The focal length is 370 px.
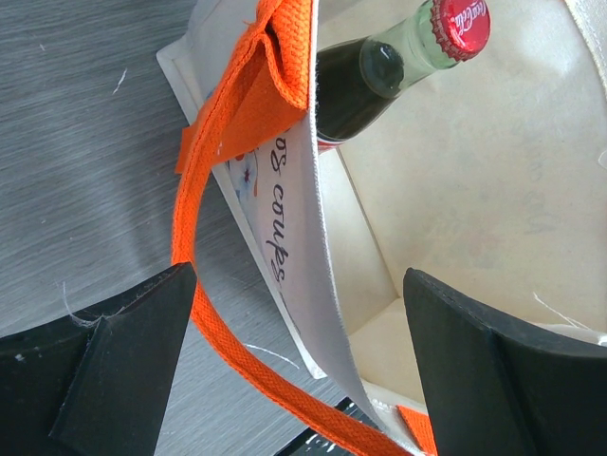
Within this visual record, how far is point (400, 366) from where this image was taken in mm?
305

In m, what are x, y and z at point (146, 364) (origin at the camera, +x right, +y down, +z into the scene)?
(-0.045, 0.038, 0.105)

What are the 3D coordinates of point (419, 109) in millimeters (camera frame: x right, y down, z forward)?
(99, -102, 315)

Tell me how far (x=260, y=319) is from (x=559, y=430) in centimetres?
31.4

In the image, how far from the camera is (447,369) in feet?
0.344

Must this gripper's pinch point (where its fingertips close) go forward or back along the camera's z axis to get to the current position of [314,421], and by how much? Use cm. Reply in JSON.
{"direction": "forward", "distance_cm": 2.7}

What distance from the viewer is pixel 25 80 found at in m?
0.273

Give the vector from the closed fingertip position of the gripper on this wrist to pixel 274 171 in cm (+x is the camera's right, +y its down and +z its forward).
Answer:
(-1.2, -4.5, 3.0)

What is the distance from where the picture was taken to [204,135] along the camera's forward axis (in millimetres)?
144

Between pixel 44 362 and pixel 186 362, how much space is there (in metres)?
0.288

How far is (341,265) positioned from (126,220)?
21.4 centimetres

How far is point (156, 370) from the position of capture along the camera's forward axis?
0.370 ft

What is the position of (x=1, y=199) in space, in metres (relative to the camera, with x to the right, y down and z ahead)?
(-0.221, -0.022, 0.268)

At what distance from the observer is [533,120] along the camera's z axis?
0.847 feet

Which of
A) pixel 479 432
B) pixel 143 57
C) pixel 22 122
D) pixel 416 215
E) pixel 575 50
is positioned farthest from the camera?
pixel 416 215

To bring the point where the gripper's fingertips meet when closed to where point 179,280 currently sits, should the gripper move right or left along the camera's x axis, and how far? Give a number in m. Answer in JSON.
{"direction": "left", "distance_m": 0.042}

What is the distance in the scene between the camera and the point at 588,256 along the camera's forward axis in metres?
0.242

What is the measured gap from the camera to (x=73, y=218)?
0.946 feet

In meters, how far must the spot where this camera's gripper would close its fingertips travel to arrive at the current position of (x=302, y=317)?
0.025

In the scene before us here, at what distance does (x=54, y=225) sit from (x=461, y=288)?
1.130 ft

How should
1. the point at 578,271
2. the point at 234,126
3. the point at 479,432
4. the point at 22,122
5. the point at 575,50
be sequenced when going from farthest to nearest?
1. the point at 22,122
2. the point at 578,271
3. the point at 575,50
4. the point at 234,126
5. the point at 479,432

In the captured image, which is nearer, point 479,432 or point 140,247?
point 479,432

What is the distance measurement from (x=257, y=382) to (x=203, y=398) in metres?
0.171

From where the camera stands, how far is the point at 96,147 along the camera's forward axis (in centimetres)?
29.5

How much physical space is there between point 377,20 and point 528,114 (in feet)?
0.428

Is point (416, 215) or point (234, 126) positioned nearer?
point (234, 126)

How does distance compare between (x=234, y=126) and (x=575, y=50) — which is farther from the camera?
(x=575, y=50)
